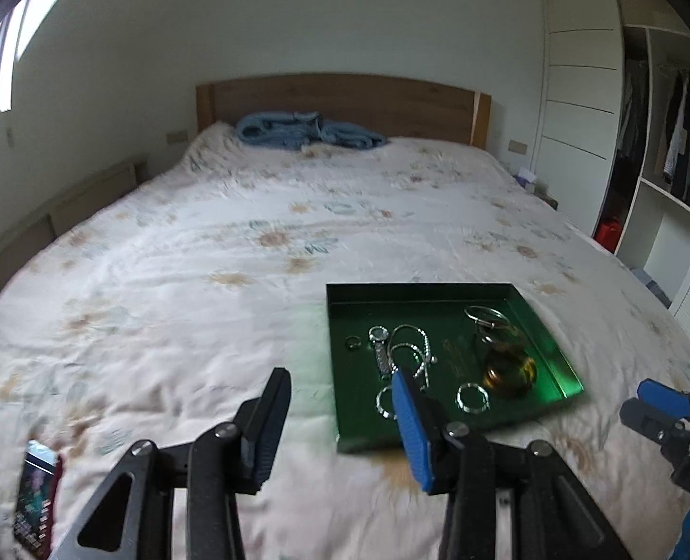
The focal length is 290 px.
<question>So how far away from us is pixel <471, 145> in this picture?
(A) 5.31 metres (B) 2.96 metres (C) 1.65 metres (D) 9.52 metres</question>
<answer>C</answer>
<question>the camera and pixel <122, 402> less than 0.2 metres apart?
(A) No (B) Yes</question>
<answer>A</answer>
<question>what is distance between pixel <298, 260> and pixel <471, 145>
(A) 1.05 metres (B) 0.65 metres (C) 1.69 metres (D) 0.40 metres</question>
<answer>C</answer>
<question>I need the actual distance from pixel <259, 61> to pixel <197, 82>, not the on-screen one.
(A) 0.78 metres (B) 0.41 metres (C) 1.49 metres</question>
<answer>B</answer>
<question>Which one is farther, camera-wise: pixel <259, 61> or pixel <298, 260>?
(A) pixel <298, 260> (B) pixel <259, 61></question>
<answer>B</answer>
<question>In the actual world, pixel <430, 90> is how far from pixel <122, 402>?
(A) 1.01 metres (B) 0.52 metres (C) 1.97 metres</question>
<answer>C</answer>
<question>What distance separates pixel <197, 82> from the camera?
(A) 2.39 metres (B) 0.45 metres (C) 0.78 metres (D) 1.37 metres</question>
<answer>D</answer>
